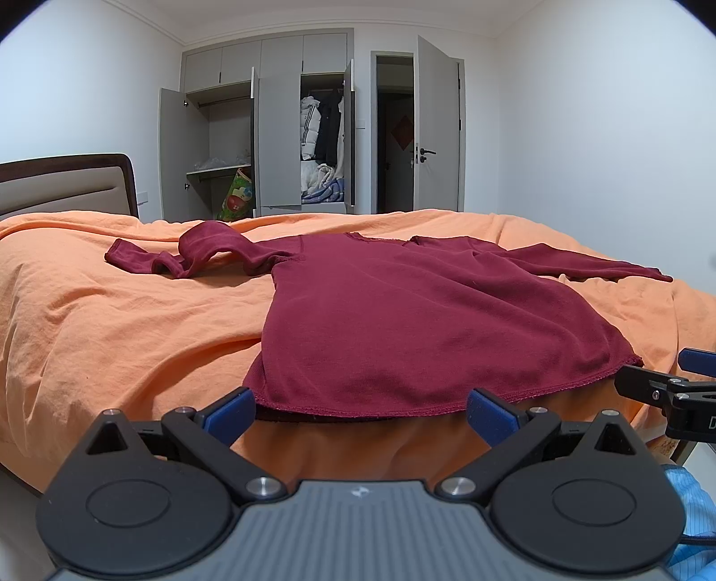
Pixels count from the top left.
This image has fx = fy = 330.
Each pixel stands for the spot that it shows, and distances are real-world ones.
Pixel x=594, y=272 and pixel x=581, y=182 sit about 1.77 m from each other.
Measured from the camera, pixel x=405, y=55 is 2.51 m away.
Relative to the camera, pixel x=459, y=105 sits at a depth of 2.71 m.
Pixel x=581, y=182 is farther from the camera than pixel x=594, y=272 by 1.23 m.
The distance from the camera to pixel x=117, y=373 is 0.23 m.
